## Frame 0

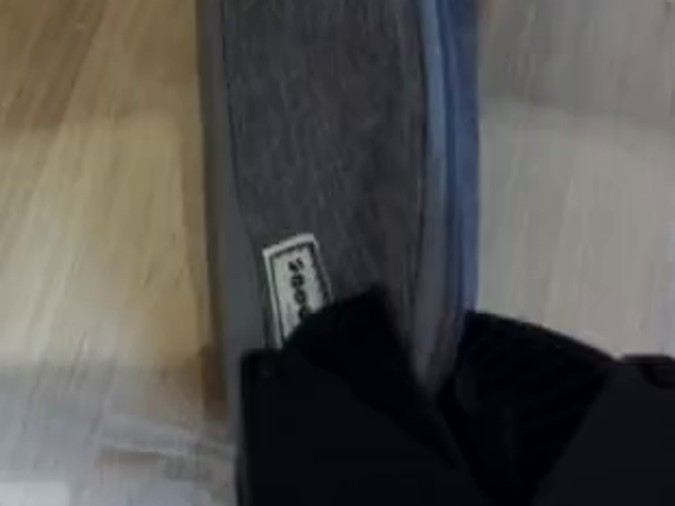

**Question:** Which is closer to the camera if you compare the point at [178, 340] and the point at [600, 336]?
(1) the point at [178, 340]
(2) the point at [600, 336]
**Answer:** 1

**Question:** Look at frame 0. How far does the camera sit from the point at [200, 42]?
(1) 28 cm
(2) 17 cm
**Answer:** 1

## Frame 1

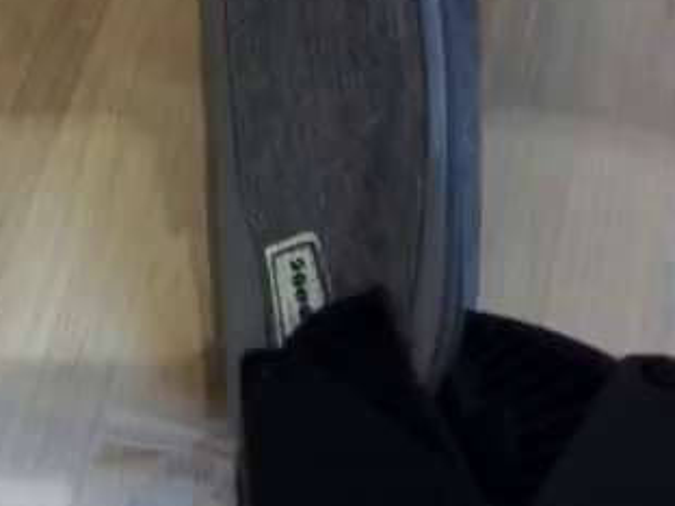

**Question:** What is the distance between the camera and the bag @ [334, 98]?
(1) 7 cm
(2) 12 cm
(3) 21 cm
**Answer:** 3

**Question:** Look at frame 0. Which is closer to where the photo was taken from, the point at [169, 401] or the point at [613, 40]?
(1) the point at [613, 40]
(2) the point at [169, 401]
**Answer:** 2

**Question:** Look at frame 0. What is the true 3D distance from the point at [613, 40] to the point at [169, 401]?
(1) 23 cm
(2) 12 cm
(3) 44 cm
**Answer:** 1

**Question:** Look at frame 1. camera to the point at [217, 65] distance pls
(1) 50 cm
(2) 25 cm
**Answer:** 2

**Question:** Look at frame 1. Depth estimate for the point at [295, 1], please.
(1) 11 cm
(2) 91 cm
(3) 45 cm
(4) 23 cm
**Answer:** 4

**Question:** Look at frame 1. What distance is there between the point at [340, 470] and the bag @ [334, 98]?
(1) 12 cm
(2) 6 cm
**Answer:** 1

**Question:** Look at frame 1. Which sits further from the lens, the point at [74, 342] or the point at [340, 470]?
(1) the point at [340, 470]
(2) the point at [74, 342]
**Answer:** 2

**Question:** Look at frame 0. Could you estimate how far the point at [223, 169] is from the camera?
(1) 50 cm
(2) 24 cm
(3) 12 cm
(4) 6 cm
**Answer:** 2

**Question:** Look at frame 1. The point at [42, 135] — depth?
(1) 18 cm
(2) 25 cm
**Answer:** 2

